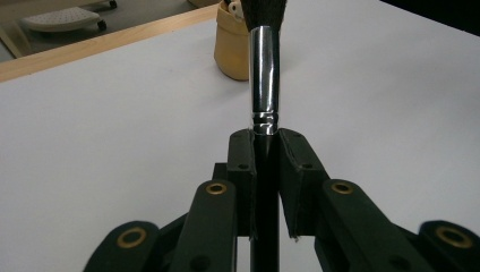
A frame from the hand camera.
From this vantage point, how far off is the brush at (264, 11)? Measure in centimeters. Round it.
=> 9 centimeters, roughly.
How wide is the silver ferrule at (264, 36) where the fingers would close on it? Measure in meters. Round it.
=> Around 0.01 meters across.
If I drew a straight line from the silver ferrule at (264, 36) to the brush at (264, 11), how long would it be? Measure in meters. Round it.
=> Roughly 0.01 meters in a straight line.
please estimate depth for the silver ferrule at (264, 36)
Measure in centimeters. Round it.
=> It's about 9 centimeters away.
